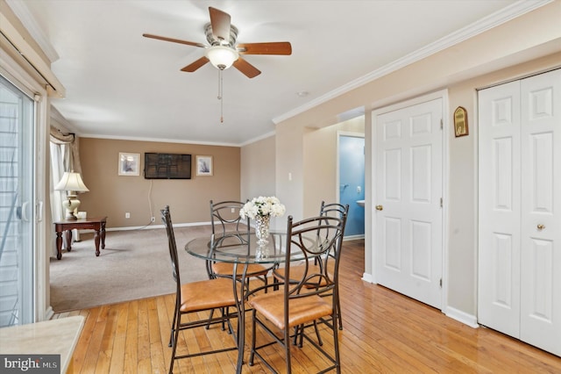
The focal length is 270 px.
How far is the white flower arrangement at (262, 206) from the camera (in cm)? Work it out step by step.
Opposite edges: (239, 211), (285, 206)
True size ~ 34.8 cm
Size in pixels = sqrt((285 - 239)**2 + (211 - 206)**2) = 46 px
Depth = focal length * true size / size in pixels = 270 * 34.8 / 46 = 204.3 cm
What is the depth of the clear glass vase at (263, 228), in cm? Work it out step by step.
Opposite edges: (262, 215), (262, 245)
True size ~ 23.2 cm
Size in pixels = 245 - 215 = 30 px
Depth = focal length * true size / size in pixels = 270 * 23.2 / 30 = 208.8 cm
